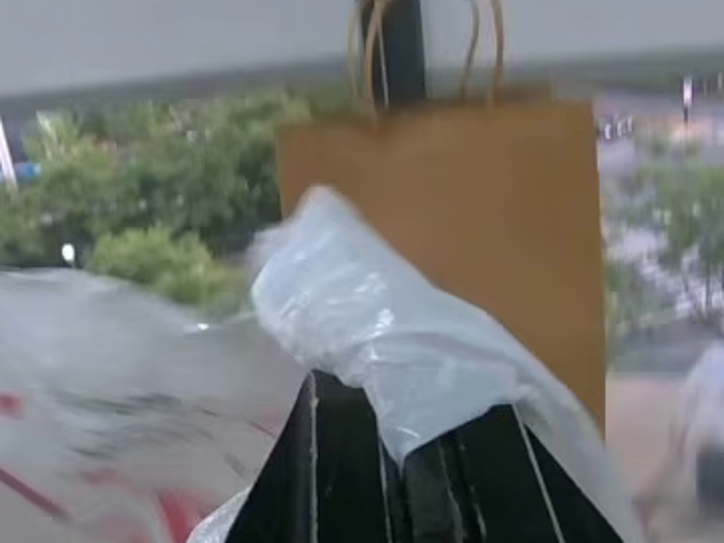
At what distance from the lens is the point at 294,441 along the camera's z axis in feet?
0.240

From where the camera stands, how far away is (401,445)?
7.1cm

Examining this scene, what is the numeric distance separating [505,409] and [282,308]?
0.124 ft

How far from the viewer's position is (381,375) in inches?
3.11

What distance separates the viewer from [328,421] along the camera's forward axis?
0.074 m

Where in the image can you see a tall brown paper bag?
(471,222)

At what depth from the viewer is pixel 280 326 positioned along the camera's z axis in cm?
10.3

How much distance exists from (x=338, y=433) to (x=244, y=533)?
1.2 centimetres

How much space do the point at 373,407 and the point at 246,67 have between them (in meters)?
0.737

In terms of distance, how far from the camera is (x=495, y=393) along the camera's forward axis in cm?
7.7

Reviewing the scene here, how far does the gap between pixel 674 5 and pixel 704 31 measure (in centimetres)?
3.1

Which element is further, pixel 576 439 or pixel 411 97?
pixel 411 97

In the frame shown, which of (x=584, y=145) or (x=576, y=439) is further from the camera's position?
(x=584, y=145)

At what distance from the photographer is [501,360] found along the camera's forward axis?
82 mm

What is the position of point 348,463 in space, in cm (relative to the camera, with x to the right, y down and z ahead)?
(-0.1, 1.7, 6.9)

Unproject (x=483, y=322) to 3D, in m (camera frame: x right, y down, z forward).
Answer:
(0.014, 0.006, 0.090)

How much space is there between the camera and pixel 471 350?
82 millimetres
